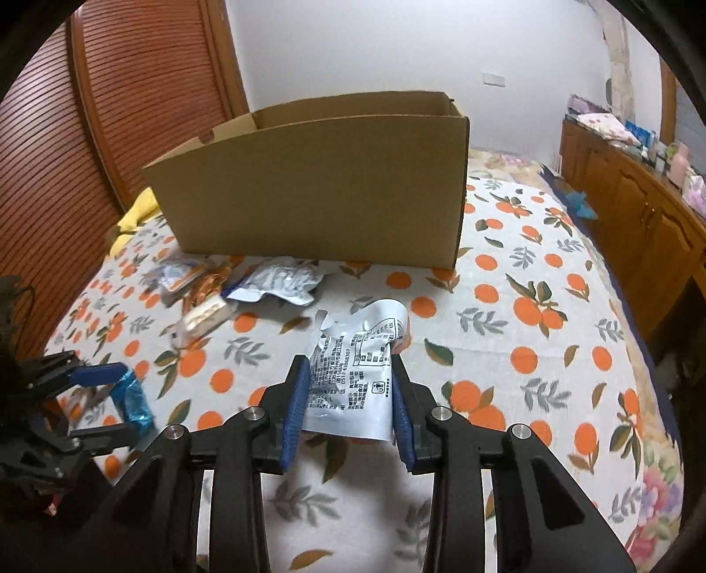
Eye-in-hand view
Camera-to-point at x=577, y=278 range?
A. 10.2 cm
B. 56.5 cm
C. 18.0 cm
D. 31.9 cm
C. 18.0 cm
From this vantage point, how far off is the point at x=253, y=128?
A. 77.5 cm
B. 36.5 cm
B. 36.5 cm
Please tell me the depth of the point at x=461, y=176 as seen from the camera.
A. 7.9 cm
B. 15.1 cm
B. 15.1 cm
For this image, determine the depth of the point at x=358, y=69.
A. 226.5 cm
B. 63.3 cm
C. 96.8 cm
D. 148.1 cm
D. 148.1 cm
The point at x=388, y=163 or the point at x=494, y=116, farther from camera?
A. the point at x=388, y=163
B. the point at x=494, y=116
B. the point at x=494, y=116
